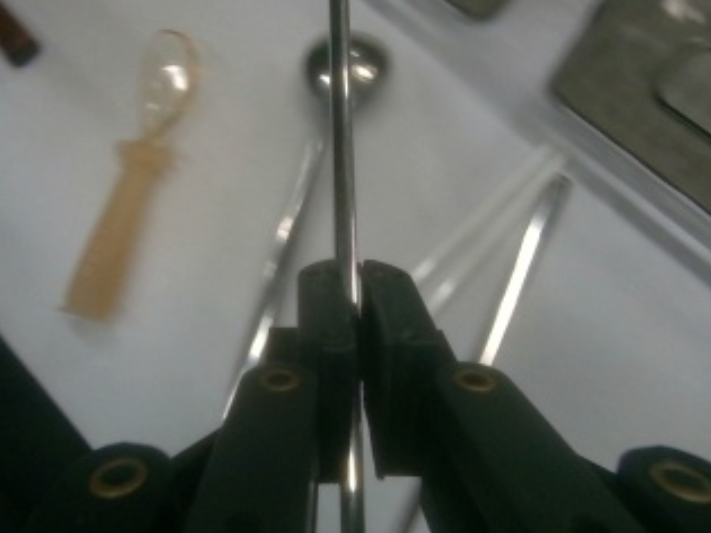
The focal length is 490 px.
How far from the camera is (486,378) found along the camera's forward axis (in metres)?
0.073

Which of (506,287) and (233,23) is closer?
(506,287)

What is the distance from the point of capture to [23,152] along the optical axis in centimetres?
20.9

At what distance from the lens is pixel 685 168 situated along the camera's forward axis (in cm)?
20.8

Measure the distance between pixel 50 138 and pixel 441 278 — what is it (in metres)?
0.185

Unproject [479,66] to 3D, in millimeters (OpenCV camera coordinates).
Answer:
(54, -89, 224)

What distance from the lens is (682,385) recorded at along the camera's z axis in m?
0.196

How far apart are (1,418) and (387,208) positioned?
210 mm

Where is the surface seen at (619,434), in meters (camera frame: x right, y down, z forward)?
(0.097, 0.062, 0.192)

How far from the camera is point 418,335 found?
7.7 centimetres

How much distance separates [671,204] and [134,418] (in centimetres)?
23.2

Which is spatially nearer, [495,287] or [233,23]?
[495,287]

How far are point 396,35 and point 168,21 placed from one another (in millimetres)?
108

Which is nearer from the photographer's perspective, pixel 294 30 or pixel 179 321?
pixel 179 321

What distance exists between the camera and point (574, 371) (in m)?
0.196

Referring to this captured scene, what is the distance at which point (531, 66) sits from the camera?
0.736ft

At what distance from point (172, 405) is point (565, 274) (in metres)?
0.165

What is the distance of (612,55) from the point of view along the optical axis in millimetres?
222

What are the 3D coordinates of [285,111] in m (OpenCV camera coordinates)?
(-0.032, -0.069, 0.217)

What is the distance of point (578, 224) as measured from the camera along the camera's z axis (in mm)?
209
